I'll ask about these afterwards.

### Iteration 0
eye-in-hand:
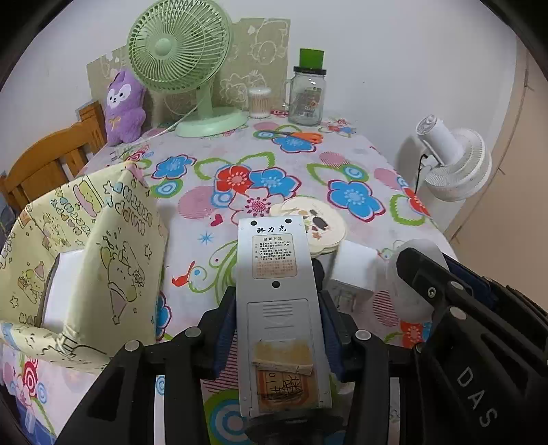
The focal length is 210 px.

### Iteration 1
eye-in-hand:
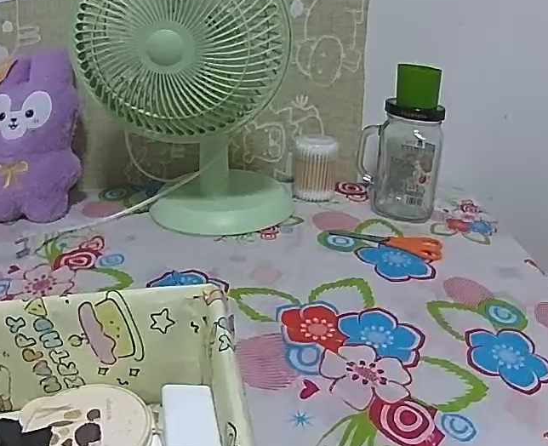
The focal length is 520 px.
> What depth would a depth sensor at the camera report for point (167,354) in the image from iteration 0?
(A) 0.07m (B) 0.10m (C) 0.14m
A
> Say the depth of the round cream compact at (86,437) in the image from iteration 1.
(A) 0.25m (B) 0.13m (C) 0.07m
A
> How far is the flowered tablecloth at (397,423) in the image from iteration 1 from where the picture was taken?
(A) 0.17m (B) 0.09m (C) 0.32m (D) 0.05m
C
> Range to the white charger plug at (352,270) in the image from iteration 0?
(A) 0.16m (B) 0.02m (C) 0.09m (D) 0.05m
A
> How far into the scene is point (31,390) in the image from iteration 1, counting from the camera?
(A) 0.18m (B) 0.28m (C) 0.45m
B
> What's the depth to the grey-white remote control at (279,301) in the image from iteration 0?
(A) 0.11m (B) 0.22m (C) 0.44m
A
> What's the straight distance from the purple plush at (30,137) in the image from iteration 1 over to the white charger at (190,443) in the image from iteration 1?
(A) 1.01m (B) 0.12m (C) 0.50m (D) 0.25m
C
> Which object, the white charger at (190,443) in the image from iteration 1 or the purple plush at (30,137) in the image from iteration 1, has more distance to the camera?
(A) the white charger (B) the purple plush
B
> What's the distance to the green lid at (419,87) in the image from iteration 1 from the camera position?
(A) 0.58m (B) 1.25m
A
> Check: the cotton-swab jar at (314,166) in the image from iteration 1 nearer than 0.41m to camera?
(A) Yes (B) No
B
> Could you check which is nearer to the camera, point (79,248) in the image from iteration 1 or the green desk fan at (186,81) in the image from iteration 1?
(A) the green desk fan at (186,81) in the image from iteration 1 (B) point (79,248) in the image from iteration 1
A
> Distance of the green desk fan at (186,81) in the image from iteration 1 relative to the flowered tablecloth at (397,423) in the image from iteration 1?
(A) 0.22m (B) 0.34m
B
